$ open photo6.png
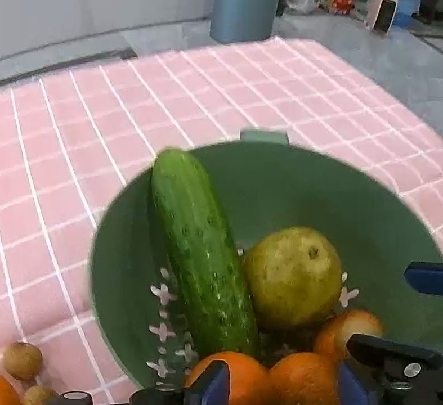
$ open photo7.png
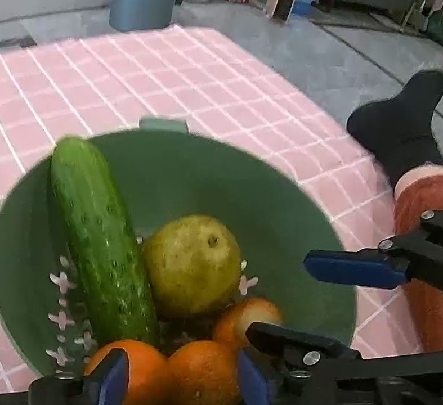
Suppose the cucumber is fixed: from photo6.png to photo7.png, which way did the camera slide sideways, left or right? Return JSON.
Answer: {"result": "right"}
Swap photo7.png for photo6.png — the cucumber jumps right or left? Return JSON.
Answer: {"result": "right"}
